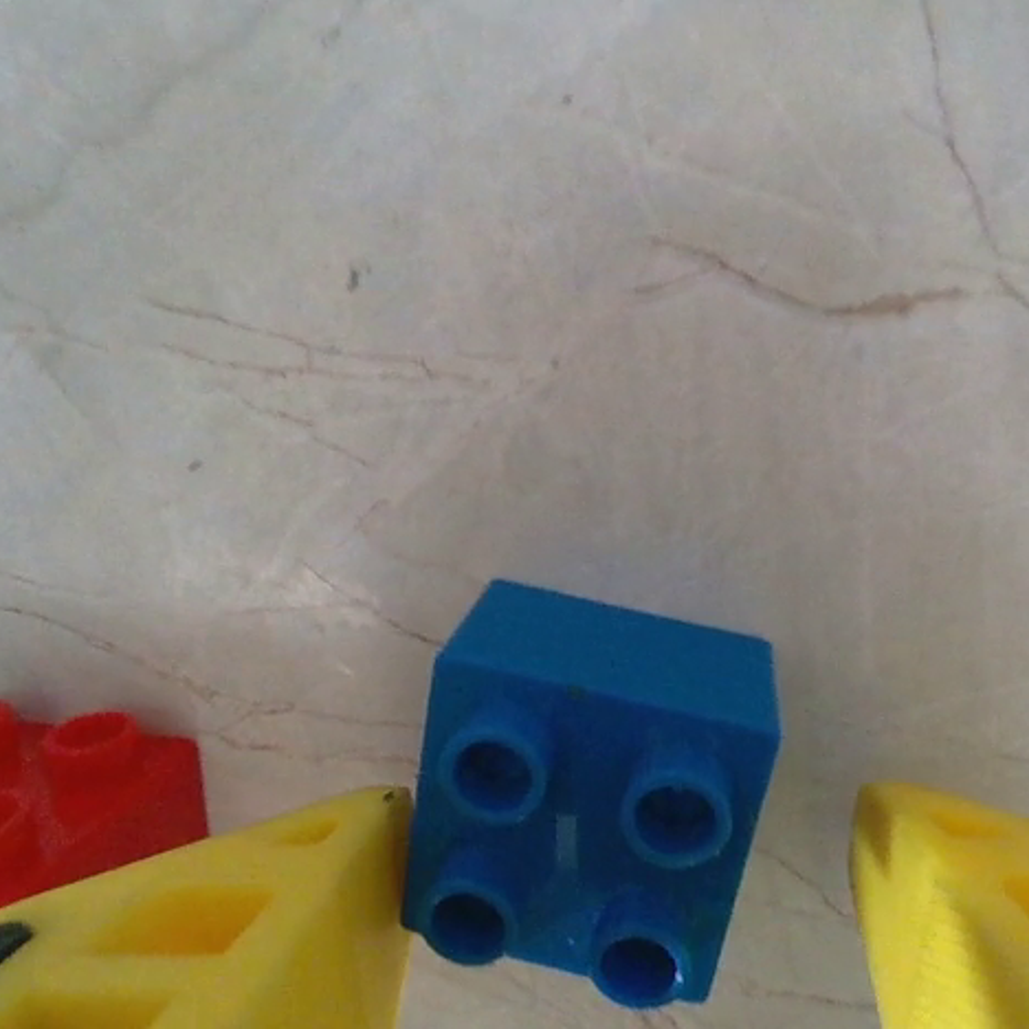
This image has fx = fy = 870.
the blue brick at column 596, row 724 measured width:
0.030 meters
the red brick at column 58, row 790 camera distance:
0.092 meters
